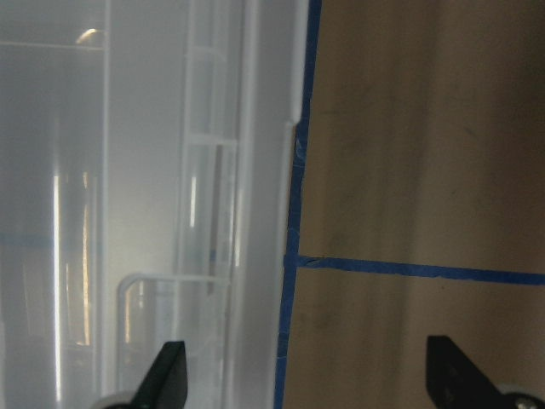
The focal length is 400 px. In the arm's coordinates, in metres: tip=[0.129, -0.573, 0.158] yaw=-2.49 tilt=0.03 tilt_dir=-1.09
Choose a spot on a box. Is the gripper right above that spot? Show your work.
Box: at (260, 102)
Going straight down, the gripper lands at: (288, 259)
Gap right in the picture ≈ -0.019 m
Gap up in the picture ≈ 0.117 m
Picture right, in the arm's axes = (cos(yaw), sin(yaw)) = (cos(-2.49), sin(-2.49)) = (-0.795, -0.606)
Picture up, in the arm's axes = (-sin(yaw), cos(yaw)) = (0.606, -0.795)
Move = gap right × picture right + gap up × picture up = -0.019 × (-0.795, -0.606) + 0.117 × (0.606, -0.795) = (0.086, -0.082) m
New position = tip + move = (0.129, -0.573) + (0.086, -0.082) = (0.215, -0.655) m
Length of the move = √(0.086² + (-0.082)²) = 0.119 m
Lined up (within 0.02 m)? 0.119 ≥ 0.02, so no
